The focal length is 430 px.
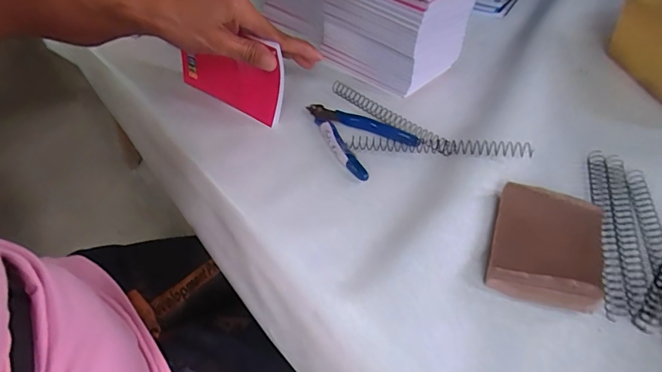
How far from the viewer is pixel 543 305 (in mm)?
271

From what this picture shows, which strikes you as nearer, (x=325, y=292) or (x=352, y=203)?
(x=325, y=292)

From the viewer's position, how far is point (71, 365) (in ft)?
0.916

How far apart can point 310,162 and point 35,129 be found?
1896 millimetres

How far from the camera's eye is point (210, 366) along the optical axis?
1.275 ft

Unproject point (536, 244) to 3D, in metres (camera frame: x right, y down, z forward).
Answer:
(0.144, 0.041, 0.301)

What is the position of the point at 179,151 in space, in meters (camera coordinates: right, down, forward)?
(-0.147, -0.033, 0.417)

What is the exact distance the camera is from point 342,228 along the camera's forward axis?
323 mm

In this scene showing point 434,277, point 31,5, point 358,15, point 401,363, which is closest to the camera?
point 401,363

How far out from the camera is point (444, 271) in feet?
0.934

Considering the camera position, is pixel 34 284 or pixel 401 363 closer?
pixel 401 363

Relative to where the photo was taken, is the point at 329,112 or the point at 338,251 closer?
the point at 338,251

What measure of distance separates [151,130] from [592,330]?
0.424 m

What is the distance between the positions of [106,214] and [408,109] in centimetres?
145.9

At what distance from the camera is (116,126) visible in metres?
1.749

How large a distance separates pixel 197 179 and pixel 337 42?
220mm

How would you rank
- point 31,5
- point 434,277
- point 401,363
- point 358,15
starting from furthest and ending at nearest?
1. point 358,15
2. point 31,5
3. point 434,277
4. point 401,363

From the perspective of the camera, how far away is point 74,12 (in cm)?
34.0

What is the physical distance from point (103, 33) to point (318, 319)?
285mm

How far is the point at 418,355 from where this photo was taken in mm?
249

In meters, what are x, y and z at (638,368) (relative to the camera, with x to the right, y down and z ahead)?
(0.175, 0.104, 0.244)

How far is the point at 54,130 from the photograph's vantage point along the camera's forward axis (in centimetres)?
180.2

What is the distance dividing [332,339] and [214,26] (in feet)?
0.849
